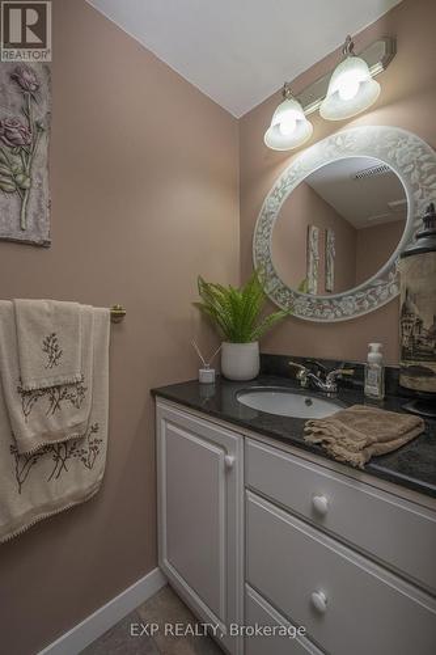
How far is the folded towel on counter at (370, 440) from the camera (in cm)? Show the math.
Edges: (321, 449), (420, 417)
Actual size ≈ 23.8 cm
Apparent size = sqrt((420 - 321)^2 + (449 - 417)^2) = 104 px
Focal length ≈ 270 px
Depth = focal length * actual size / apparent size = 270 * 23.8 / 104 = 61.8 cm
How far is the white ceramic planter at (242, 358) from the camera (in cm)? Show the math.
Edges: (239, 343), (239, 381)
Actual size ≈ 17.5 cm
Apparent size = 381 - 343 = 38 px
Depth = focal length * actual size / apparent size = 270 * 17.5 / 38 = 124.3 cm
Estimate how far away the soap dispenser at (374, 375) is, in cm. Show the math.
Edges: (374, 342), (374, 400)
Actual size ≈ 19.4 cm
Apparent size = 400 - 342 = 58 px
Depth = focal length * actual size / apparent size = 270 * 19.4 / 58 = 90.3 cm
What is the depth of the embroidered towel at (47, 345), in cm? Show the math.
Edges: (47, 299), (47, 388)
Actual size ≈ 25.6 cm
Apparent size = 388 - 299 = 89 px
Depth = focal length * actual size / apparent size = 270 * 25.6 / 89 = 77.7 cm
